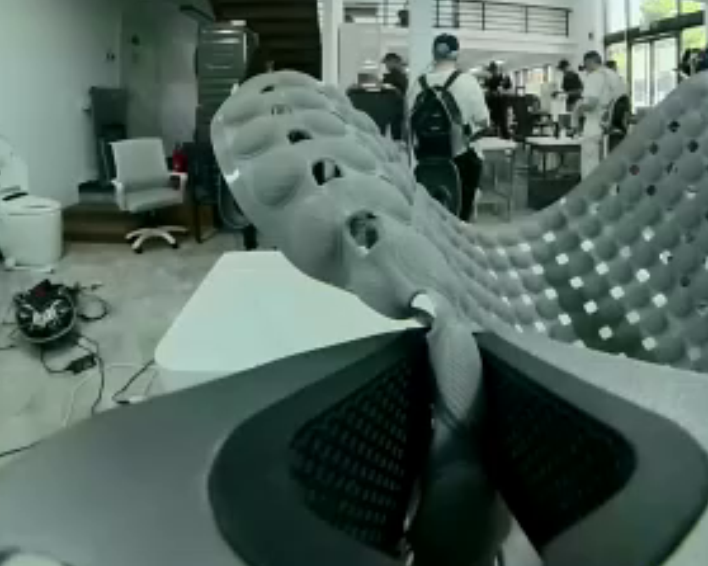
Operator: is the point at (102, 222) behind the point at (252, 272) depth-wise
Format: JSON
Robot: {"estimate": true}
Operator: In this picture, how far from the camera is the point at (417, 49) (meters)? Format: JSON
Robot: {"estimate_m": 3.07}
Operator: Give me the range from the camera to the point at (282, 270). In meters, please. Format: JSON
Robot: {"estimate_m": 1.42}
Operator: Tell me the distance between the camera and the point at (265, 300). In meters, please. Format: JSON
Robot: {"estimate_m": 1.21}
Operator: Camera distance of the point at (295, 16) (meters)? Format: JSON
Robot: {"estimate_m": 3.77}
